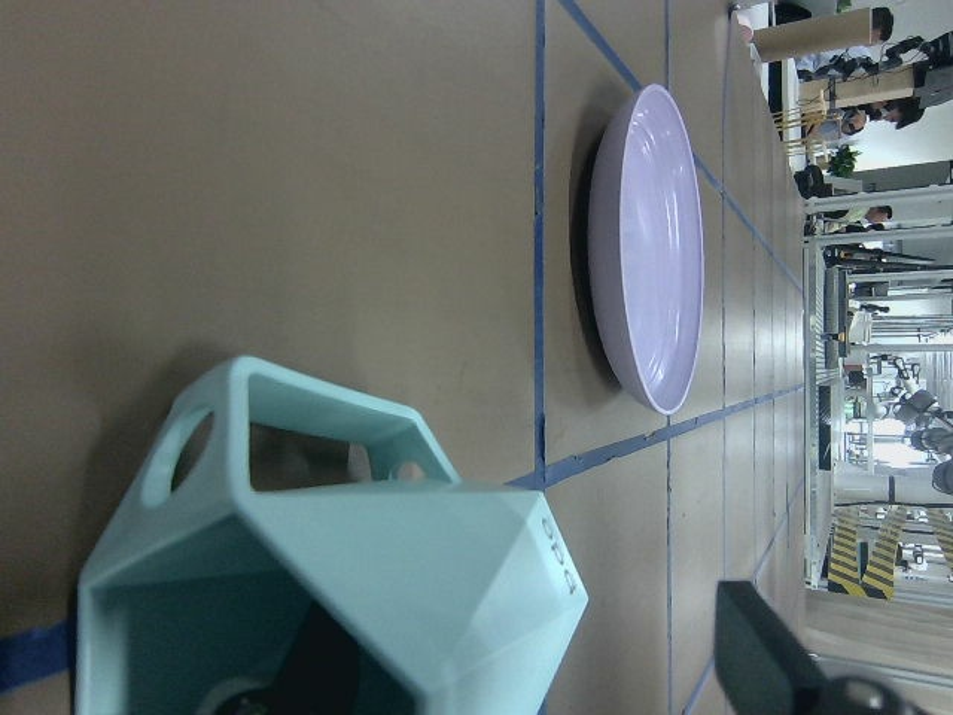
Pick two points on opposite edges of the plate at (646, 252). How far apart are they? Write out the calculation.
Physical span ~ 17.7 cm
Opposite edges: (646, 87), (646, 404)
Apparent span = 404 - 87 = 317 px
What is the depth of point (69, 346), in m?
0.13
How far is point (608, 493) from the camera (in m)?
0.41
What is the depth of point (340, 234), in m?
0.20
